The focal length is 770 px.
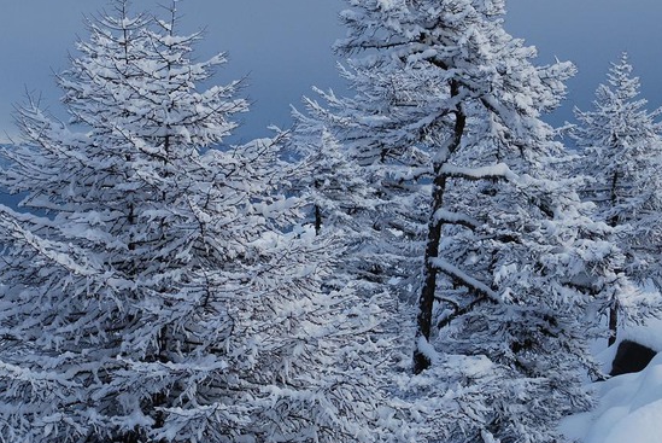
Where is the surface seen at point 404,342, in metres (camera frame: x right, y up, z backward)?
(1.40, -2.29, -14.50)

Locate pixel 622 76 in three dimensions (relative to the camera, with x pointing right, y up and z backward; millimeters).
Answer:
(11580, 5740, -30175)

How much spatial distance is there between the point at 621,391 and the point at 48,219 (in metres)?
18.3

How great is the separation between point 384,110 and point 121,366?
979 centimetres

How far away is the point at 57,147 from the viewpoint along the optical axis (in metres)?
9.32

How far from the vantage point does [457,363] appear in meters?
13.9

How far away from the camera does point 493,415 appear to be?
16.5 metres

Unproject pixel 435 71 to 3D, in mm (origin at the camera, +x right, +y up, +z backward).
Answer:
(1869, 2655, -13653)

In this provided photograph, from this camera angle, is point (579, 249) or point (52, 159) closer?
point (52, 159)

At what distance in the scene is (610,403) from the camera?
22052 millimetres

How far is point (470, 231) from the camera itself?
15.9 meters

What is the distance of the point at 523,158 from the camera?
14.7m

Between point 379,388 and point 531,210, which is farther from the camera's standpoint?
point 531,210

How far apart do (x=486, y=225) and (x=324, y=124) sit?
5388 millimetres

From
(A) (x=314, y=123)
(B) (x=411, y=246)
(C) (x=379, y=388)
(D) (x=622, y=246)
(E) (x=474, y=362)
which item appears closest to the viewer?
(C) (x=379, y=388)

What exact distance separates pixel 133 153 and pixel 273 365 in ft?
10.0

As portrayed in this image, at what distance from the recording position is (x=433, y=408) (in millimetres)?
10287

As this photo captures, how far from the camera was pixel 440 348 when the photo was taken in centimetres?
1762

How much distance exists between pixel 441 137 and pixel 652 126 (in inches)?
744

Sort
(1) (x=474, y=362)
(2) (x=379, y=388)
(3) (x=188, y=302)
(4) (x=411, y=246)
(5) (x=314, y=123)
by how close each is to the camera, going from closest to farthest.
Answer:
(3) (x=188, y=302)
(2) (x=379, y=388)
(1) (x=474, y=362)
(4) (x=411, y=246)
(5) (x=314, y=123)

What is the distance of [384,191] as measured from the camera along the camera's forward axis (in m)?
21.1

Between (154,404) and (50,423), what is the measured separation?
131 centimetres

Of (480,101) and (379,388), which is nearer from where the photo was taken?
(379,388)
